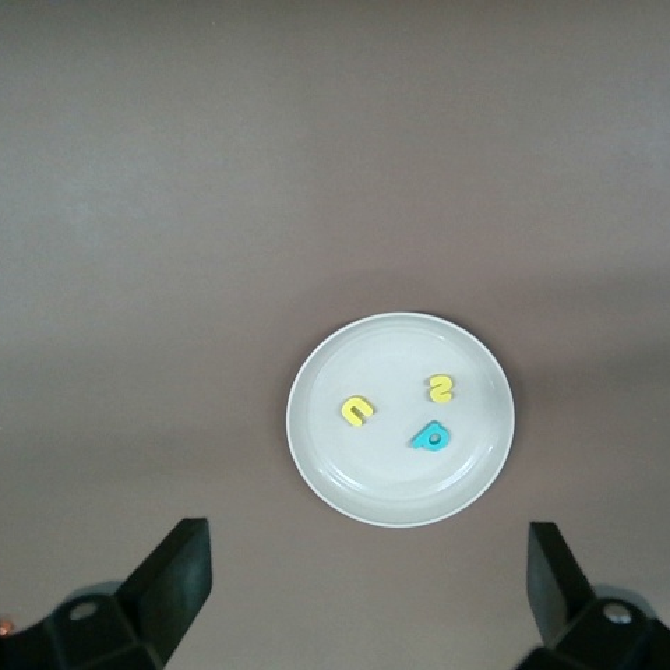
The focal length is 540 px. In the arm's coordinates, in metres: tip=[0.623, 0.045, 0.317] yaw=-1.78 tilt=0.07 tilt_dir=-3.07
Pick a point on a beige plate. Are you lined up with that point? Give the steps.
Beige plate: pixel (378, 496)
Where the gripper would land: (386, 341)
Offset right in the picture ≈ -0.010 m
Offset up in the picture ≈ -0.146 m
Picture right, in the arm's axes = (cos(yaw), sin(yaw)) = (cos(-1.78), sin(-1.78)) = (-0.208, -0.978)
Picture up, in the arm's axes = (-sin(yaw), cos(yaw)) = (0.978, -0.208)
Move = offset right * picture right + offset up * picture up = -0.010 * (-0.208, -0.978) + (-0.146) * (0.978, -0.208) = (-0.141, 0.040) m
Goal = tip + move = (0.623, 0.045) + (-0.141, 0.040) = (0.482, 0.085) m
Distance to move = sqrt((-0.141)^2 + 0.040^2) = 0.147 m
Lined up (within 0.02 m)? 0.147 >= 0.02, so no
